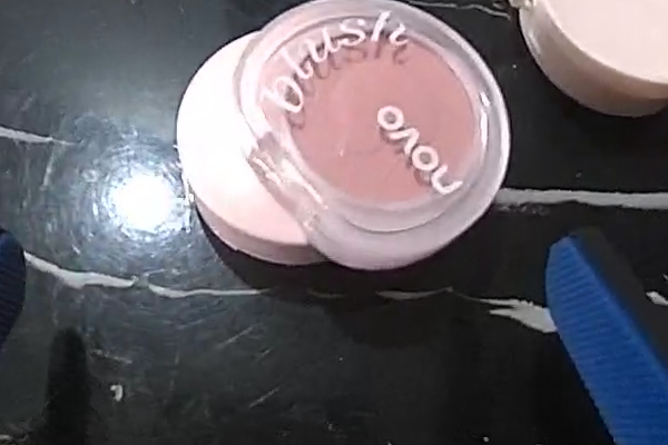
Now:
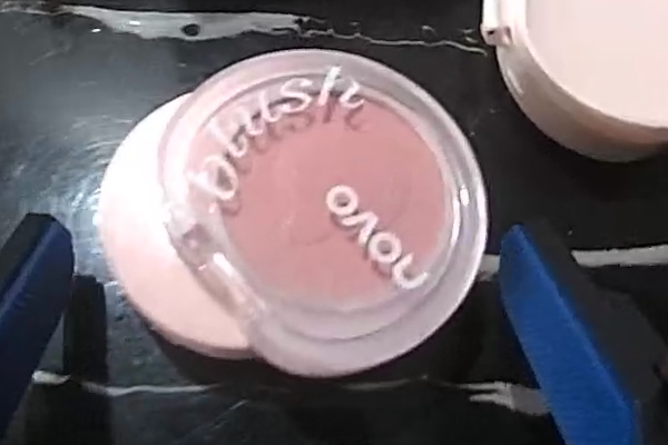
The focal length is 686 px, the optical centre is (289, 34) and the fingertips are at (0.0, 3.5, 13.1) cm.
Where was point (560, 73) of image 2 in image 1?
[575, 34]
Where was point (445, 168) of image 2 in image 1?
[476, 100]
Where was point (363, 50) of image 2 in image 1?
[406, 3]
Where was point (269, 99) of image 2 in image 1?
[331, 34]
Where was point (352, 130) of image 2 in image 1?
[398, 64]
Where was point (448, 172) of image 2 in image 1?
[478, 104]
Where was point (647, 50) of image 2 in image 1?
[650, 20]
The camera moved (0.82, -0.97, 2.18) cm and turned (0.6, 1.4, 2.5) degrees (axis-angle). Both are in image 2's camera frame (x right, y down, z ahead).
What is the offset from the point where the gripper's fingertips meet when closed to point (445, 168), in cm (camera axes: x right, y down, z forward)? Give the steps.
Match in image 1: (476, 100)
Lens distortion: small
With the camera's turn undone = (476, 100) rotated by (-0.6, -1.4, -2.5) degrees = (461, 99)
Shift in y = 99 − 168 = -69 px
Pixels from centre = 99 − 34 = 65 px
Depth = (focal length × move down − pixels from centre × move ahead) / shift = (686 × (-0.97) − 65 × 2.18) / (-69) = (-665.42 − 141.7) / (-69) = -807.12 / (-69) = 11.7 cm
Right of the camera = (x − centre x) × depth / focal length = (445 − 289) × 11.7 / 686 = 2.7 cm
Down from the camera = (y − centre y) × depth / focal length = (168 − 34) × 11.7 / 686 = 2.3 cm
From the fingertips = (right, down, depth) − fingertips = (2.7, 2.3, 11.7) − (0.0, 3.5, 13.1) = (2.7, -1.2, -1.4) cm
Would closing now pinch that exact spot? maybe
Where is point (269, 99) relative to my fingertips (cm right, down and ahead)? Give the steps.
Match in image 1: (331, 34)
Lens distortion: small
With the camera's turn undone = (331, 34) rotated by (-0.6, -1.4, -2.5) degrees = (314, 40)
Shift in y = 40 − 99 = -59 px
Pixels from centre = 40 − 34 = 6 px
Depth = (focal length × move down − pixels from centre × move ahead) / shift = (686 × (-0.97) − 6 × 2.18) / (-59) = (-665.42 − 13.08) / (-59) = -678.5 / (-59) = 11.5 cm
Right of the camera = (x − centre x) × depth / focal length = (269 − 289) × 11.5 / 686 = -0.3 cm
Down from the camera = (y − centre y) × depth / focal length = (99 − 34) × 11.5 / 686 = 1.1 cm
From the fingertips = (right, down, depth) − fingertips = (-0.3, 1.1, 11.5) − (0.0, 3.5, 13.1) = (-0.3, -2.4, -1.6) cm
Would closing now pinch that exact spot? no
